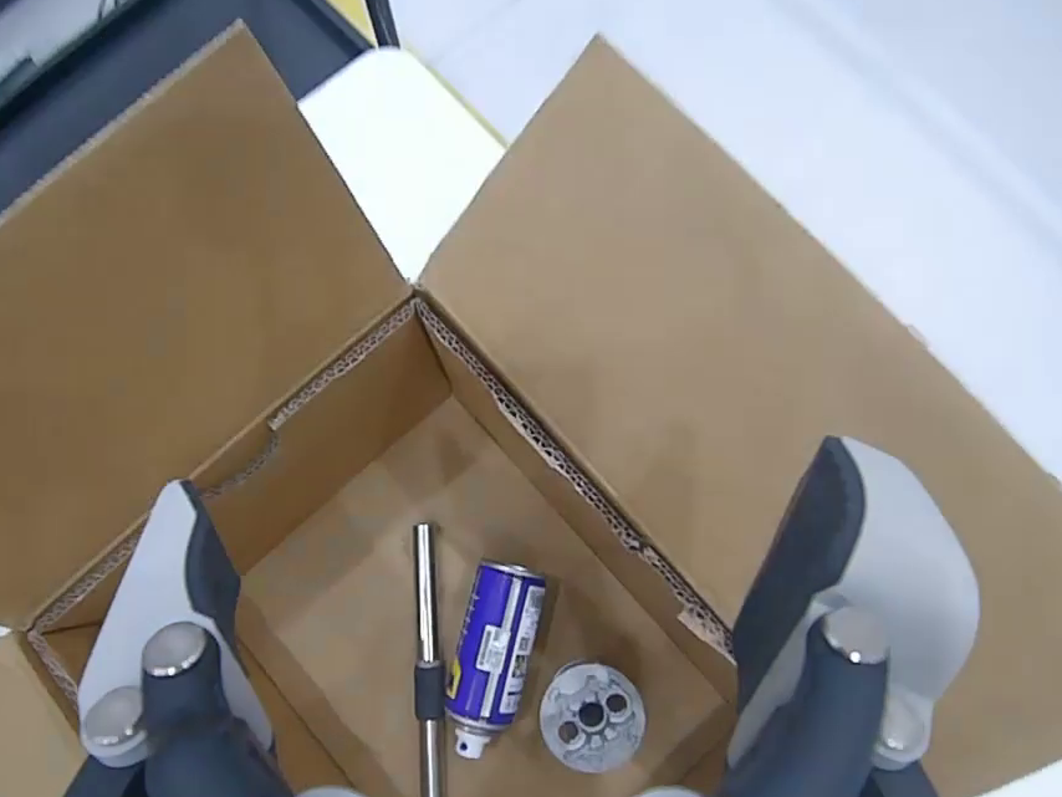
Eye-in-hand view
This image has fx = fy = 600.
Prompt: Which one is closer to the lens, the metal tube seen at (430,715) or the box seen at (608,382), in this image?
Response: box

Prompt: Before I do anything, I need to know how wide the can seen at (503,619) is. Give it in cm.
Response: 4.3

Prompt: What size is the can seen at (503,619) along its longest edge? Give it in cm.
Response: 12.2

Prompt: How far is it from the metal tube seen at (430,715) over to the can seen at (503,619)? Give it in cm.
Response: 8.3

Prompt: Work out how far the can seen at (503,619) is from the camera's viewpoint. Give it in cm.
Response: 34.2

